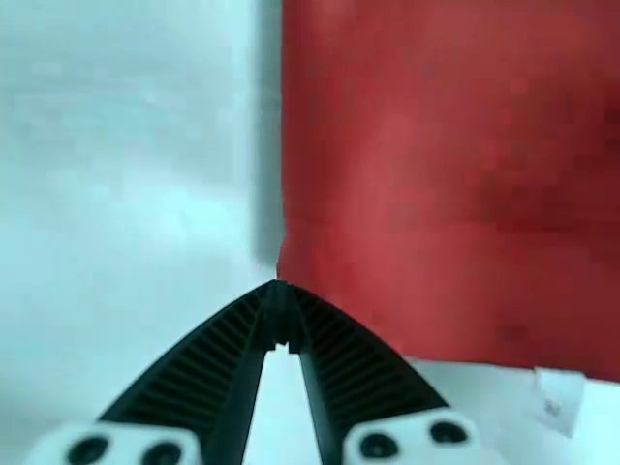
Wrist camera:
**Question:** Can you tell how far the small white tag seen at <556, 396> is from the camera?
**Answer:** About 198 mm from the camera.

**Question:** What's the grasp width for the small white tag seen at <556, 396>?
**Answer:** Roughly 24 mm.

